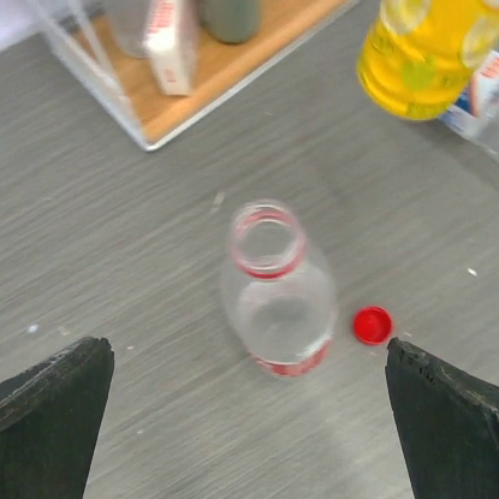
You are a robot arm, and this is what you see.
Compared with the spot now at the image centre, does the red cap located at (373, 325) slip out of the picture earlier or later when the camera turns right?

later

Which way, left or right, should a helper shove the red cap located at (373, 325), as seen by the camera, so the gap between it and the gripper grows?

right

